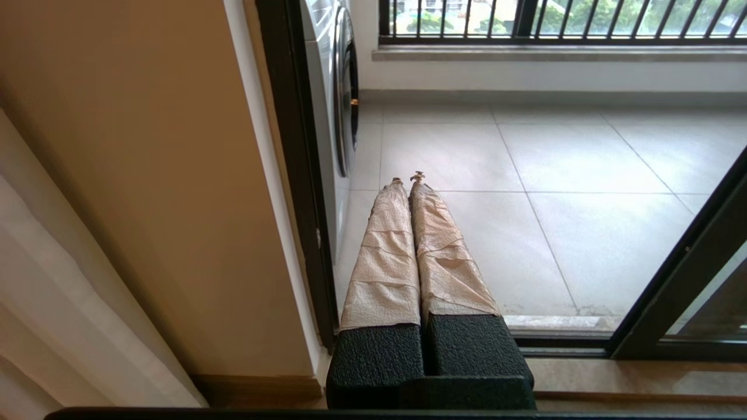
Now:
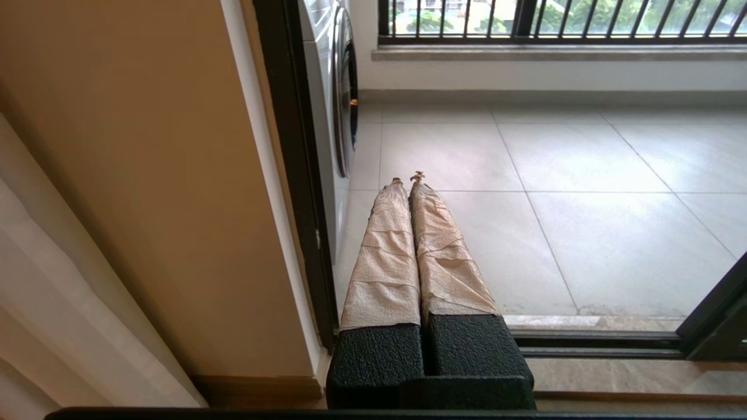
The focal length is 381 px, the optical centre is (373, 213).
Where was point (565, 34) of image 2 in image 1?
[565, 34]
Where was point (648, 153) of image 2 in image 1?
[649, 154]
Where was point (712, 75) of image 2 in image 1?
[713, 76]
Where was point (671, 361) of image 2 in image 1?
[672, 362]
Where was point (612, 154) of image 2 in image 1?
[612, 155]
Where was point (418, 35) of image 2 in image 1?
[418, 35]
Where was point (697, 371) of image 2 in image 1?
[697, 372]
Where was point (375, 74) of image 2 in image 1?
[376, 74]
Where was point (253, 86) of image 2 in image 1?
[255, 85]
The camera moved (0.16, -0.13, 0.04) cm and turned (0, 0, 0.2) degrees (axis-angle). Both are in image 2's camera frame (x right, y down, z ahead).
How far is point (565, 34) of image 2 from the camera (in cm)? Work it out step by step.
In image 1: (565, 34)
Lens distortion: small
With the camera's turn undone = (565, 34) rotated by (0, 0, -0.2) degrees = (564, 33)
Parallax in x = 564 - 565 = -1 px, too small to triangulate
Depth by eye: about 199.0 cm
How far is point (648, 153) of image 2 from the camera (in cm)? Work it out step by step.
In image 1: (649, 154)
Lens distortion: small
With the camera's turn undone = (649, 154) rotated by (0, 0, -0.2) degrees = (649, 153)
Parallax in x = 649 - 648 = 1 px, too small to triangulate
Depth by eye: about 173.0 cm
